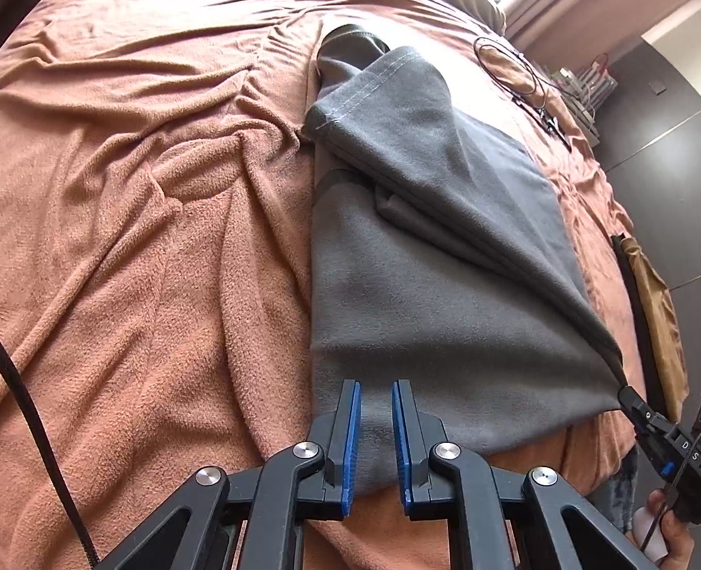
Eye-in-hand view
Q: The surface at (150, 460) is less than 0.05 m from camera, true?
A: no
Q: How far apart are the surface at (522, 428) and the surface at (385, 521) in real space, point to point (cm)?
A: 9.2 cm
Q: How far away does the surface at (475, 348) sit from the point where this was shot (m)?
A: 0.149 m
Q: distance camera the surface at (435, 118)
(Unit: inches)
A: 7.0 in
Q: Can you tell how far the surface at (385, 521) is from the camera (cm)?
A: 11.7 cm
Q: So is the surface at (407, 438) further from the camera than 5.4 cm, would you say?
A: yes
